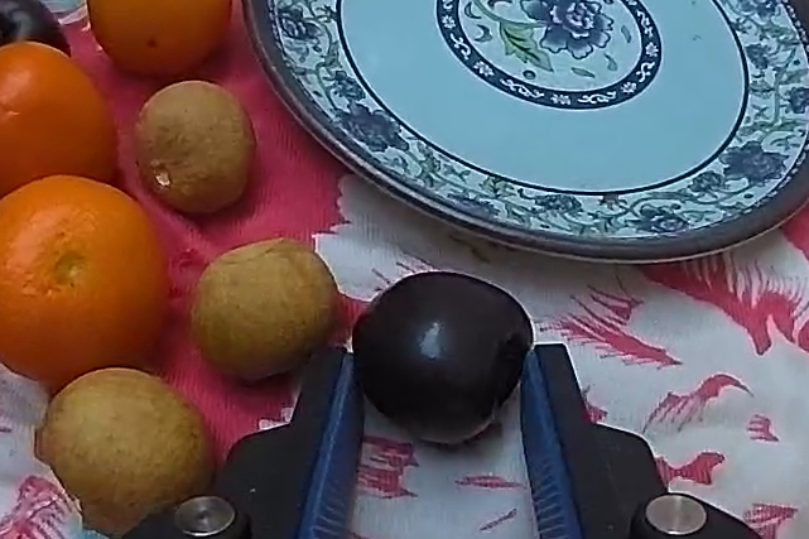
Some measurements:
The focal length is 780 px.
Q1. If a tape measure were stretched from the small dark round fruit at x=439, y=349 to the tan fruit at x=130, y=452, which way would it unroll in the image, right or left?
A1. Left

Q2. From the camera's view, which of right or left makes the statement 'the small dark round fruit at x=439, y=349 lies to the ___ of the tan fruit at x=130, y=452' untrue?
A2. Left

